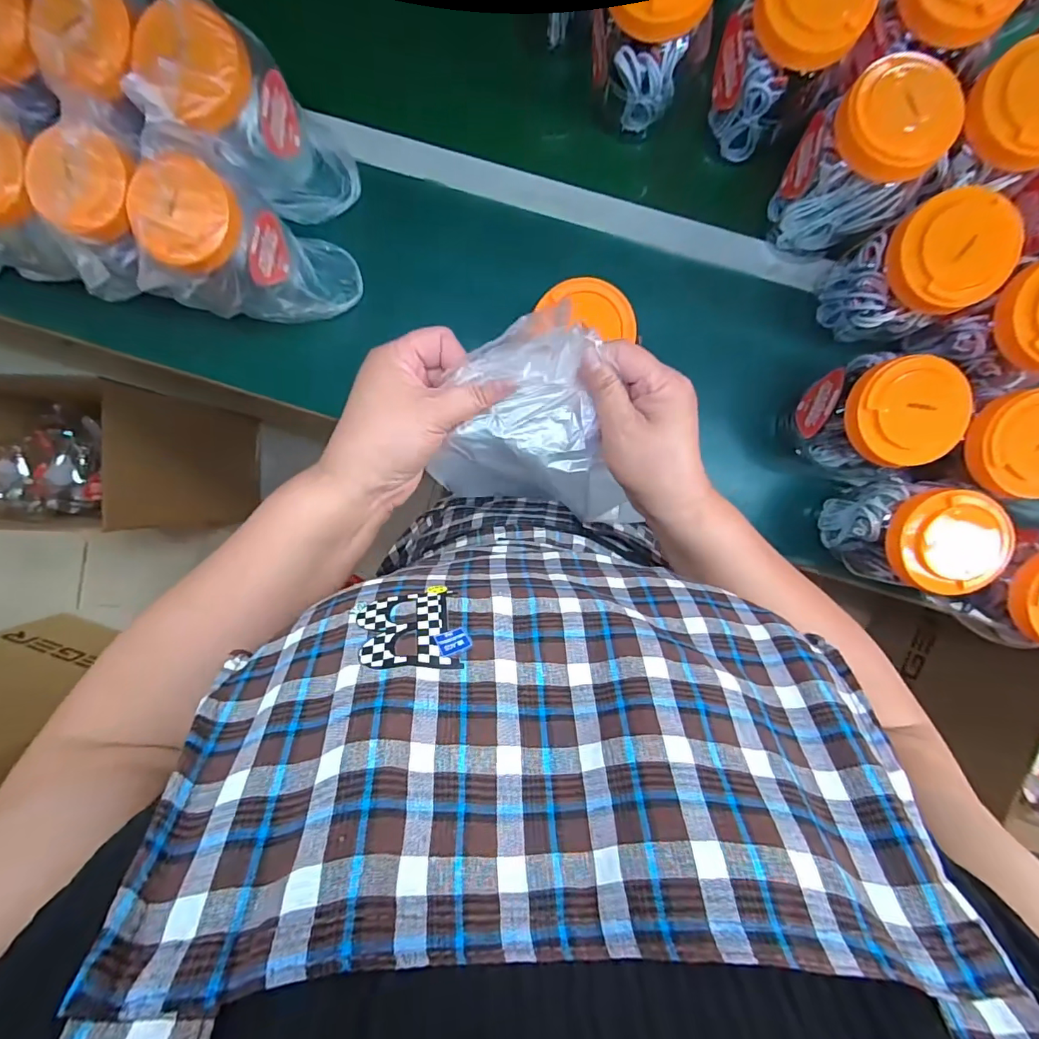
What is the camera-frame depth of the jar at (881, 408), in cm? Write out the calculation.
Edges: (790, 429), (973, 392)
Physical size across the line of sight ≈ 18.6 cm
Size in pixels = √((973 - 790)² + (429 - 392)²) = 187 px
Focal length ≈ 480 px
Distance from the camera = focal length × physical size / size in pixels = 480 × 18.6 / 187 = 47.7 cm
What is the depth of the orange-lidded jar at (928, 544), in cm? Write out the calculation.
Edges: (817, 522), (1015, 550)
Physical size across the line of sight ≈ 20.0 cm
Size in pixels = √((1015 - 817)² + (550 - 522)²) = 200 px
Distance from the camera = focal length × physical size / size in pixels = 480 × 20.0 / 200 = 48.0 cm
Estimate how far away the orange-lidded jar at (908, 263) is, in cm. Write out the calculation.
Edges: (831, 333), (1019, 211)
Physical size across the line of sight ≈ 21.3 cm
Size in pixels = √((1019 - 831)² + (333 - 211)²) = 224 px
Distance from the camera = focal length × physical size / size in pixels = 480 × 21.3 / 224 = 45.6 cm
